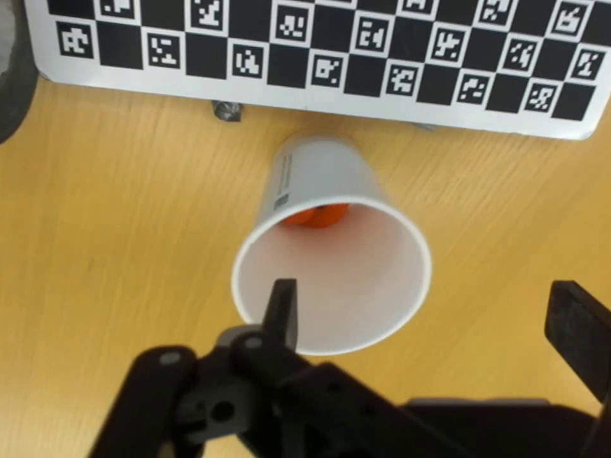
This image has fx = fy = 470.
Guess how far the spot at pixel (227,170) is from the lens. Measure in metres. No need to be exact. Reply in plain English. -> The camera sees the spot at pixel (227,170) at a depth of 0.29 metres.
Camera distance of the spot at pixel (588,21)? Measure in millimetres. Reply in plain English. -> In camera coordinates, the spot at pixel (588,21) has a depth of 231 millimetres.
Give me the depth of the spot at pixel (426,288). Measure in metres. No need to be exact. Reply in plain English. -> In camera coordinates, the spot at pixel (426,288) has a depth of 0.20 metres.
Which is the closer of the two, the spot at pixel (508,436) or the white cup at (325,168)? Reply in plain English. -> Between the white cup at (325,168) and the spot at pixel (508,436), the nearer to the camera turns out to be the spot at pixel (508,436).
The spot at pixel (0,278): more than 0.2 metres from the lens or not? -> yes
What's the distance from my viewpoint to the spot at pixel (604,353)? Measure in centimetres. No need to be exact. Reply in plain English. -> The distance between the lens and the spot at pixel (604,353) is 12 centimetres.
